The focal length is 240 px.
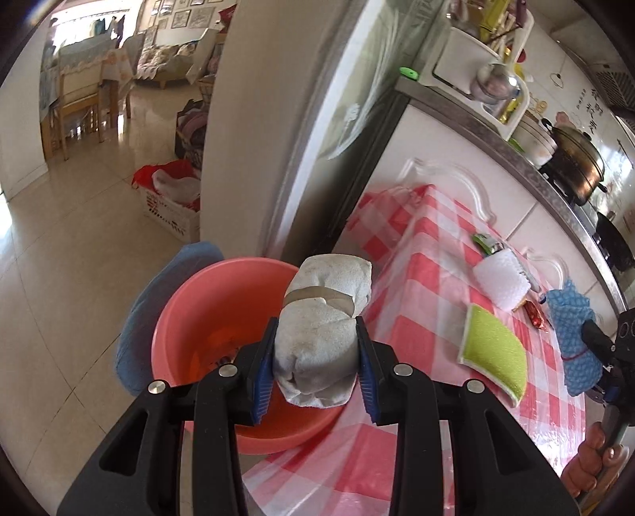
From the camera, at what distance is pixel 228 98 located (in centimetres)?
33.1

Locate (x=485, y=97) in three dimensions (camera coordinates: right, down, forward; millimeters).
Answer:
(350, -349, 333)

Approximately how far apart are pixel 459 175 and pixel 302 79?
0.44m

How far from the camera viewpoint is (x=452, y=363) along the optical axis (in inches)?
8.09

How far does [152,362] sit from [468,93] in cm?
66.3

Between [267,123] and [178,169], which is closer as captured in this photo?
[267,123]

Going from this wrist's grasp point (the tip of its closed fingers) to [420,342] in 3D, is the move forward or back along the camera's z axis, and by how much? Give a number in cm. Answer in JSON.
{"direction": "forward", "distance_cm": 8.2}

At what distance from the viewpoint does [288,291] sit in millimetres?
128

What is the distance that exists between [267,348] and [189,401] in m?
0.04

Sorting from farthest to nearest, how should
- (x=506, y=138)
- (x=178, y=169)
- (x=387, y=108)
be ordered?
1. (x=178, y=169)
2. (x=387, y=108)
3. (x=506, y=138)

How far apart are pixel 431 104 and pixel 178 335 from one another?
614 mm

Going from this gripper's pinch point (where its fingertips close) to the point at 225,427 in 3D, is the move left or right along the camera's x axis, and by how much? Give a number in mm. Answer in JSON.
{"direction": "left", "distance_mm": 24}

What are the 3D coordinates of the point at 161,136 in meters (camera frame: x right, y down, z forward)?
(-1.225, -0.975, 1.415)

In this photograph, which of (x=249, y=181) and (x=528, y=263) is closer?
(x=249, y=181)

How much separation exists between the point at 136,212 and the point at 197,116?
1.754ft

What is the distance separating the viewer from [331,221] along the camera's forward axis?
0.97 metres

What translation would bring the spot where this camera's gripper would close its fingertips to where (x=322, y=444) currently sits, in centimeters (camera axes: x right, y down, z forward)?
(0.3, 12.4, 4.0)

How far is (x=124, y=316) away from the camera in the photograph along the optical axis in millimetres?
627

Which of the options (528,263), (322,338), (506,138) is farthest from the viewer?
(528,263)

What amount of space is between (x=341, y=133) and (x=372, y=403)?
0.53 metres

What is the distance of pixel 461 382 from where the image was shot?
19.3 cm

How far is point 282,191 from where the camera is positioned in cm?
34.0

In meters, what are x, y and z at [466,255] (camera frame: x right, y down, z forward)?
(0.245, -0.011, 0.355)

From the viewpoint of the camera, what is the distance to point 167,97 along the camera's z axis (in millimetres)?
2087

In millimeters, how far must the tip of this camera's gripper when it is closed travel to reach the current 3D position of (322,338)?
38

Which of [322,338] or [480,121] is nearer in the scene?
[322,338]

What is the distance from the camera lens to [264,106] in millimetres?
296
